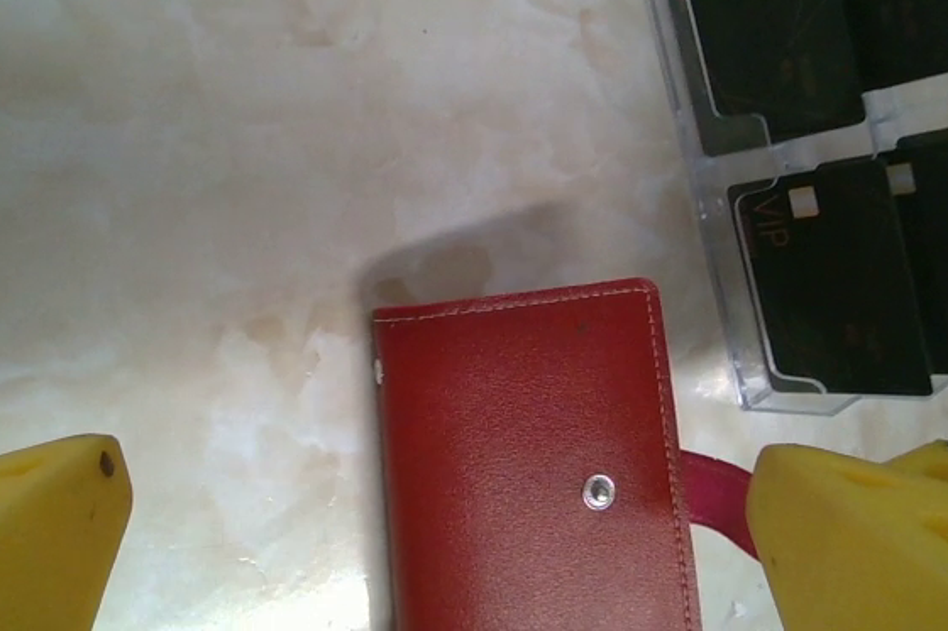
<question>how far ahead along the gripper direction is the black credit card @ (835,288)</question>
<answer>5.5 inches</answer>
<question>What distance along the pointing axis separates the jaws from the red card holder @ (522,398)?</question>
<answer>2.4 inches</answer>
<question>What side-to-side motion aligns the claw with the black credit card @ (835,288)?</question>
<answer>Right: 5.7 inches</answer>
<question>Quick one: lateral offset from the jaws to the red card holder?</question>
<answer>Right: 0.8 inches</answer>
